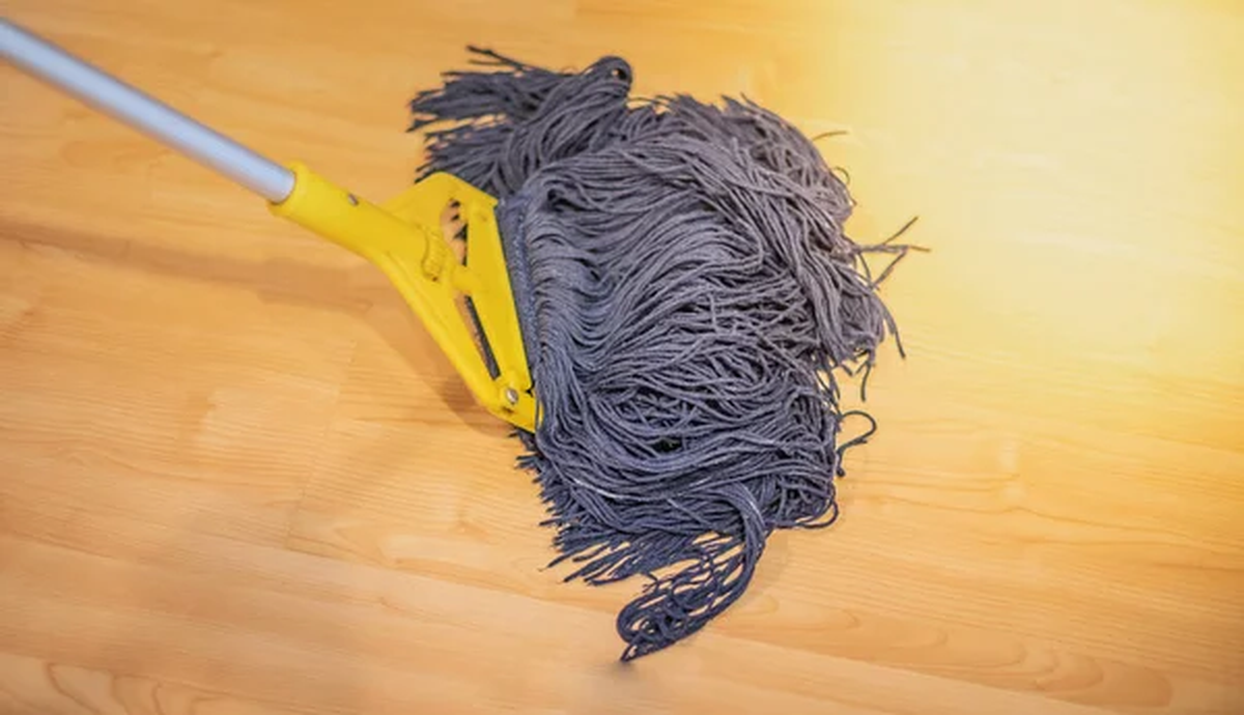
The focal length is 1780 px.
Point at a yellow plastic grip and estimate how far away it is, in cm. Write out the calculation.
Position in the image: (434, 272)
Edges: (301, 164), (533, 430)
Size in pixels = √((533 − 301)² + (430 − 164)²) = 353 px
Physical size ≈ 20.5 cm
Distance from the camera = focal length × physical size / size in pixels = 1780 × 20.5 / 353 = 103.4 cm
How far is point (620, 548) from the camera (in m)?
1.070
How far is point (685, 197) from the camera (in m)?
1.108
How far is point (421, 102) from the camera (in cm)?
120.4
